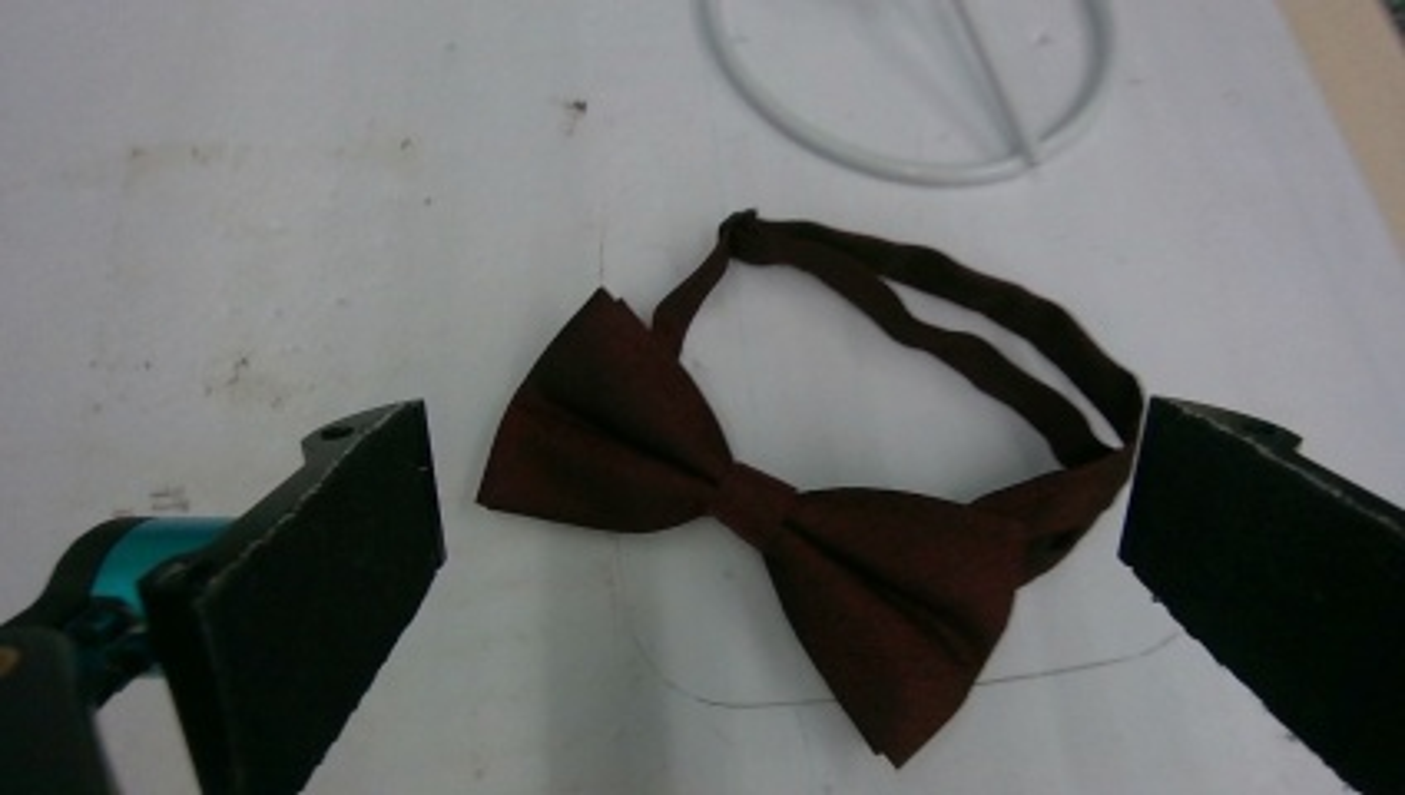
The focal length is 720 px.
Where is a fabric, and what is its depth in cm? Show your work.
Location: (899, 568)
Edges: (597, 296), (1037, 573)
Span in pixels = √((1037 - 597)² + (573 - 296)²) = 520 px
True span ≈ 12.2 cm
Depth = focal length × true span / span in pixels = 720 × 12.2 / 520 = 16.9 cm
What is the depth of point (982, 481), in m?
0.181
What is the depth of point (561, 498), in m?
0.164
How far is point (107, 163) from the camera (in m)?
0.192
